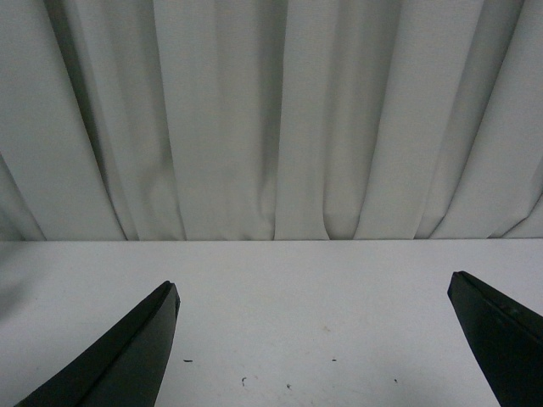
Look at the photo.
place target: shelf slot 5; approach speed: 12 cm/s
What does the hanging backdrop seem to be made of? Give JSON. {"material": "fabric"}
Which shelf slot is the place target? The place target is shelf slot 5.
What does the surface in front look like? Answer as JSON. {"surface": "flat, pale, with a few small dark specks"}
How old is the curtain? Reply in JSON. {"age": null, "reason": "can't tell from the photo"}
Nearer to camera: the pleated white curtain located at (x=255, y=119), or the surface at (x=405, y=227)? pleated white curtain located at (x=255, y=119)
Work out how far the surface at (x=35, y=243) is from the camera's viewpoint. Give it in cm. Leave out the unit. 55.0
